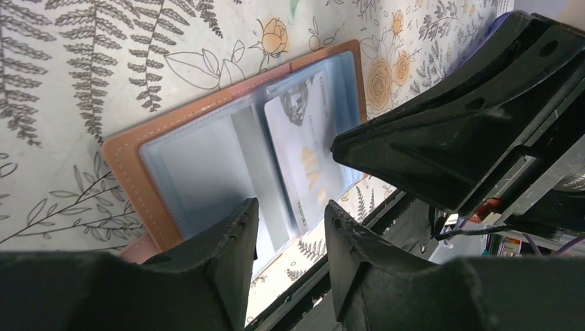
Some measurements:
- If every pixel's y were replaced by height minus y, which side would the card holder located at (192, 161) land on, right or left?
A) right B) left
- B)
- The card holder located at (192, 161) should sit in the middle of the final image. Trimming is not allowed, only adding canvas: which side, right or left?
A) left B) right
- A)
